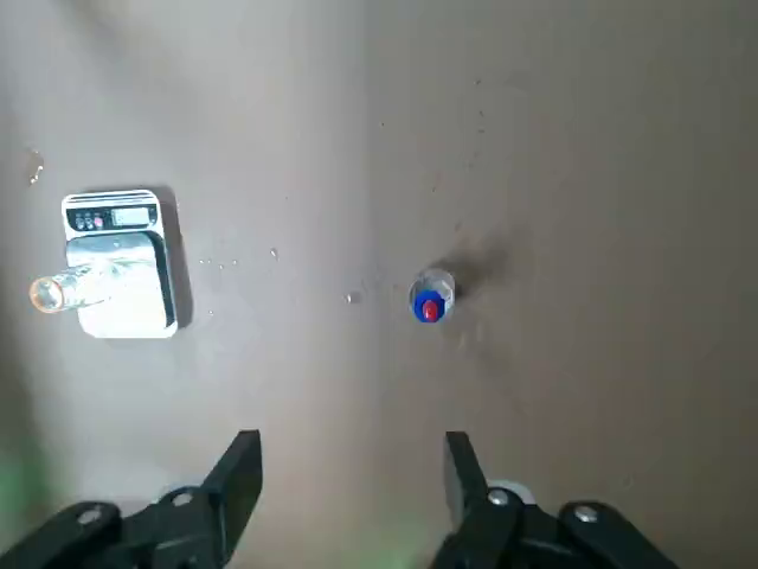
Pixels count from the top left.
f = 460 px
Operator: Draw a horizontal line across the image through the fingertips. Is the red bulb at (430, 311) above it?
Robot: yes
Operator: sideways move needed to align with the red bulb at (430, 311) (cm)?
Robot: right by 6.1 cm
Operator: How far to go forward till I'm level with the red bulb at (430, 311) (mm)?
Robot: around 340 mm
